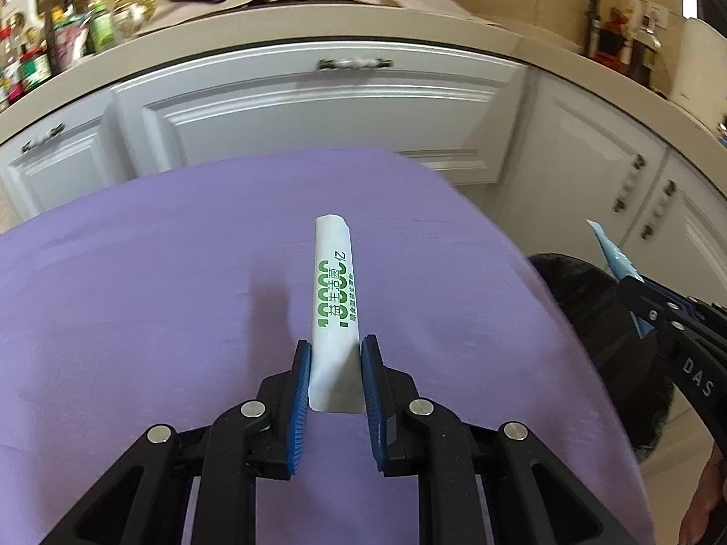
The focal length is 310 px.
Q: Is the purple cloth at 149,300's pixel x-coordinate less than half the image width?
[A] no
[B] yes
A: B
Q: To push the purple cloth at 149,300 out of the shot without it ever being centred, should the camera turn right or left?
[A] left
[B] right
A: B
